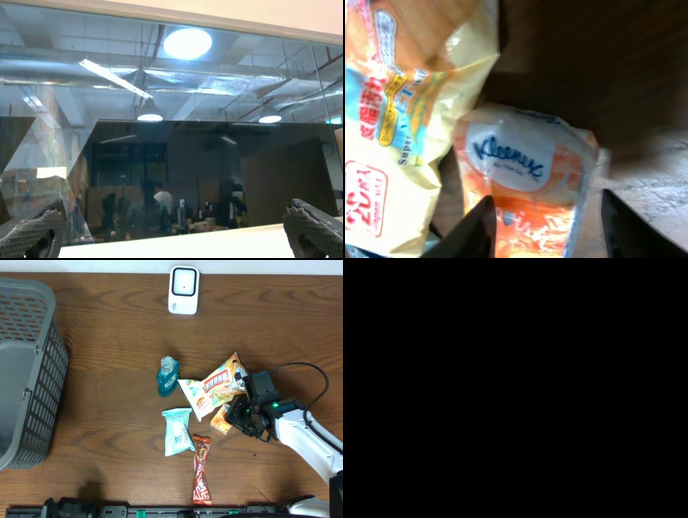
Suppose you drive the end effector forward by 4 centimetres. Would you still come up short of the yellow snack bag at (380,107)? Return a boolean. false
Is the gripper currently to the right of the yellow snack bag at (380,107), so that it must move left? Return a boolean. true
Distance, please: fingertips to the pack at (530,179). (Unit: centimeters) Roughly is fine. 2
